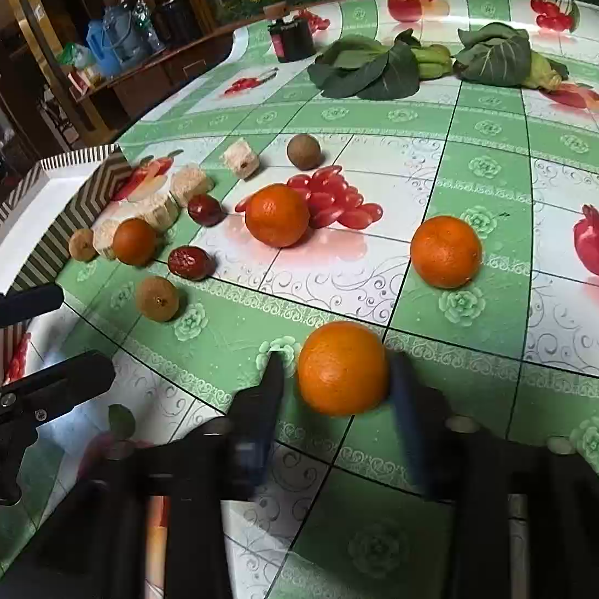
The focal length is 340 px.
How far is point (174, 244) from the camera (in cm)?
20.8
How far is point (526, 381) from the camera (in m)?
0.112
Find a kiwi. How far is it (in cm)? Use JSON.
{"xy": [157, 298], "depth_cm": 15.9}
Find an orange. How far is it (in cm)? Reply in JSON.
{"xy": [342, 362], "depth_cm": 10.5}
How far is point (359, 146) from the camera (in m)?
0.225
